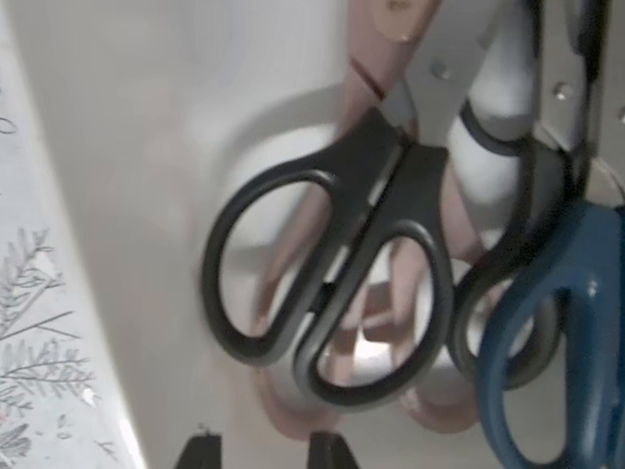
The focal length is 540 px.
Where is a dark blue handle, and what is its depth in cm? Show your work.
Pixel: (575, 266)
Edges: (482, 339), (617, 354)
Size in pixels = √((617 - 482)² + (354 - 339)²) = 136 px
Real size ≈ 3.2 cm
Depth = focal length × real size / size in pixels = 540 × 3.2 / 136 = 12.7 cm
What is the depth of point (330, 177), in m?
0.141
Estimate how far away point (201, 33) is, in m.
0.159
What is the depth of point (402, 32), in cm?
14.0
